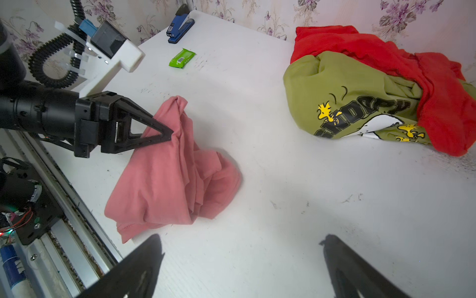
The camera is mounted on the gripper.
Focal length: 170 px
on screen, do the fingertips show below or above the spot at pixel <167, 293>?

above

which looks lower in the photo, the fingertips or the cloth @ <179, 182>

the fingertips

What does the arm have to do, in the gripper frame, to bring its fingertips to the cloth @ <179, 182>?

87 mm to the left, 64 mm down, 134 mm forward

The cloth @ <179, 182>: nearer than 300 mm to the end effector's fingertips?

yes

